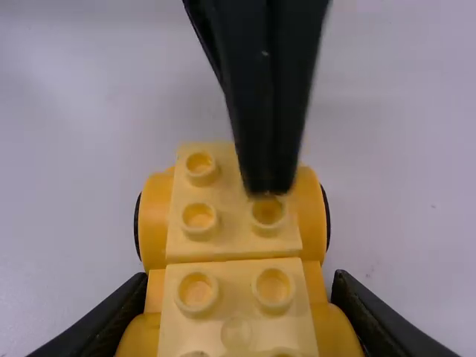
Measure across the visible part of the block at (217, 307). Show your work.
Actual size ~ 3.1 cm
Endpoints: (163, 307), (309, 307)
Size in pixels = 309 - 163 = 146 px
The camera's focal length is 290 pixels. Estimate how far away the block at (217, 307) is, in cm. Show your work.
Depth = focal length * actual size / size in pixels = 290 * 3.1 / 146 = 6.2 cm
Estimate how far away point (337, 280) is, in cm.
8.7
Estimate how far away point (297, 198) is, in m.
0.09
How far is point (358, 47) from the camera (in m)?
0.20
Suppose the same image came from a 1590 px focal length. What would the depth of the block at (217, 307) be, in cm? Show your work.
Depth = focal length * actual size / size in pixels = 1590 * 3.1 / 146 = 33.8 cm
